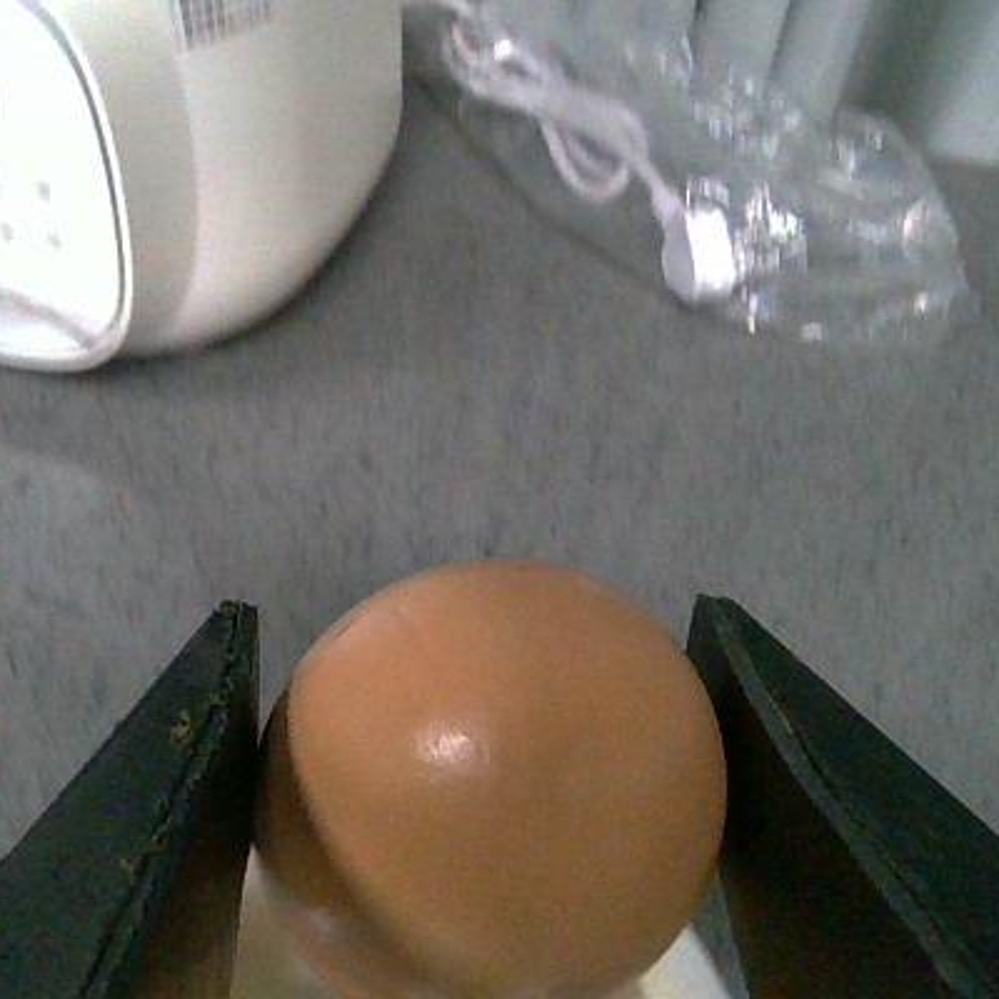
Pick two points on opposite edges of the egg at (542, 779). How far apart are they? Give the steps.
Physical span ~ 3.9 cm
Opposite edges: (261, 775), (723, 782)
Span in pixels = sqrt((723 - 261)**2 + (782 - 775)**2) = 462 px
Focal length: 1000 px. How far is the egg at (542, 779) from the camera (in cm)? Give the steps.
Depth = focal length * physical span / span in pixels = 1000 * 3.9 / 462 = 8.4 cm
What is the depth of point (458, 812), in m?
0.078
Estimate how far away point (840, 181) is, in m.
0.349
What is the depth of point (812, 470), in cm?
31.5
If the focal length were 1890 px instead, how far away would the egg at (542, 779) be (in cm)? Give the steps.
Depth = focal length * physical span / span in pixels = 1890 * 3.9 / 462 = 16.0 cm
